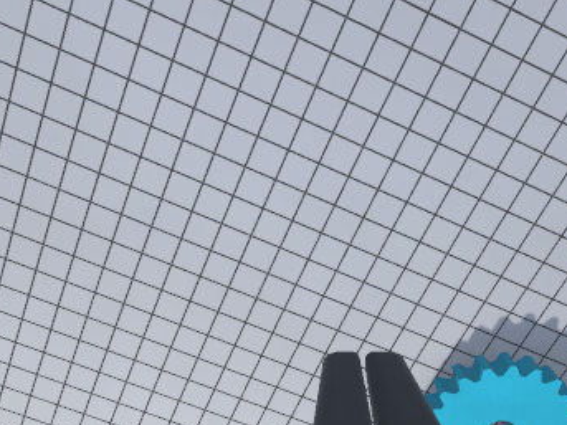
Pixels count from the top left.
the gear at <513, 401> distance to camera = 16 centimetres
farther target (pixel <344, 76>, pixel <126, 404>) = pixel <126, 404>
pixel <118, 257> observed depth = 16 centimetres
